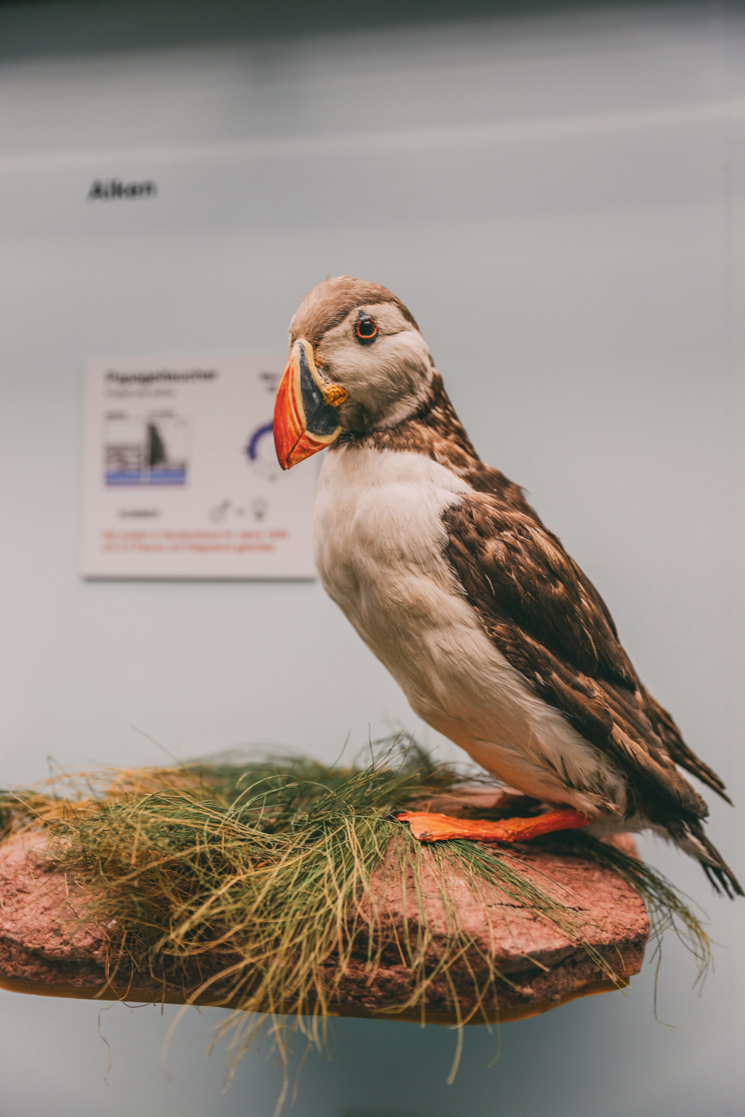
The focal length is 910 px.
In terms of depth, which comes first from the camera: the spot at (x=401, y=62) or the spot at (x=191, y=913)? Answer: spot at (x=191, y=913)
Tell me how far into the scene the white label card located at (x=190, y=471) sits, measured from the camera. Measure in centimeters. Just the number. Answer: 37.6
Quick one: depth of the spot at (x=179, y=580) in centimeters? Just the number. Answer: 38.4
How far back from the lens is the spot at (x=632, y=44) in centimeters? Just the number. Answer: 35.3
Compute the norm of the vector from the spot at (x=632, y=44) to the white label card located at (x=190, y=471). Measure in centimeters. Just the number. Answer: 24.3
